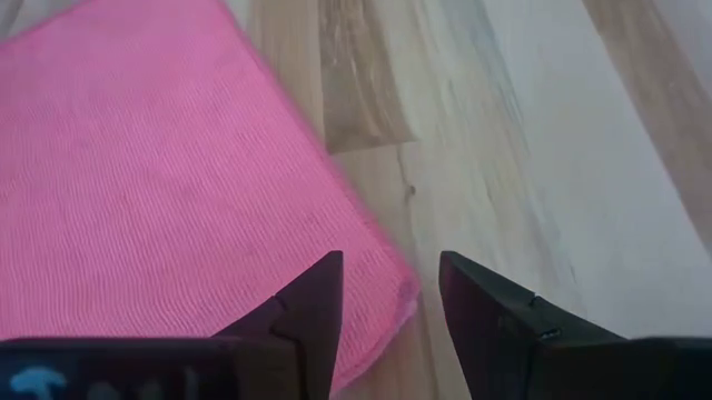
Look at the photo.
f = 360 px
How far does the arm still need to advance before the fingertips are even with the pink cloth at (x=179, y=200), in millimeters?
65 millimeters
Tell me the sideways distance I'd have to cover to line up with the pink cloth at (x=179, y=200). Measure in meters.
0.095 meters left
